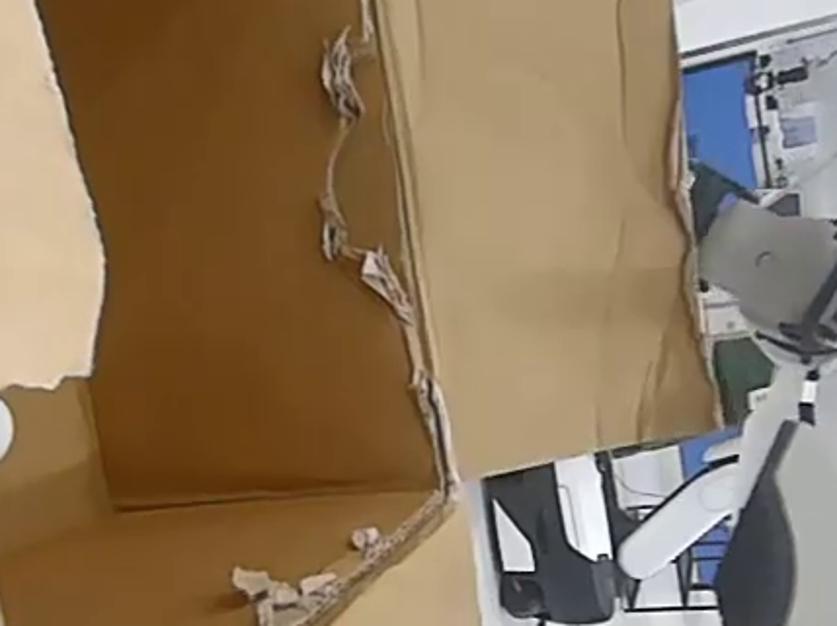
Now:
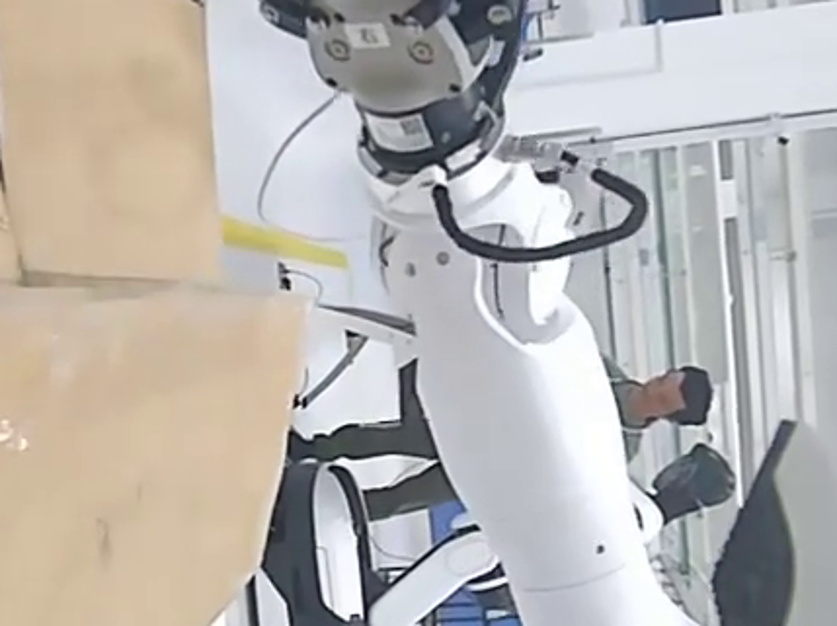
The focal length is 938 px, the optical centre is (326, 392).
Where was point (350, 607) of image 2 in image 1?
[597, 547]
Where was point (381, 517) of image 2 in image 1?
[626, 454]
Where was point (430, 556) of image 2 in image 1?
[681, 492]
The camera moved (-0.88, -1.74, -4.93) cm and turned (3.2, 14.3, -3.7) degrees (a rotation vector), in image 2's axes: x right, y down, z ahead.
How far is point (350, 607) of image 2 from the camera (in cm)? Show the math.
Match in image 1: (597, 547)
Lens distortion: small
With the camera's turn undone = (597, 547) rotated by (-3.2, -14.3, 3.7) degrees = (346, 604)
Shift in x = 346 − 350 = -4 px, too small to triangulate
Depth ≈ 298.2 cm
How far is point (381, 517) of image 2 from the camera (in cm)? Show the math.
Match in image 1: (626, 454)
Lens distortion: small
With the camera's turn undone = (626, 454) rotated by (-3.2, -14.3, 3.7) degrees = (377, 514)
Shift in x = 377 − 381 = -4 px, too small to triangulate
Depth ≈ 329.3 cm
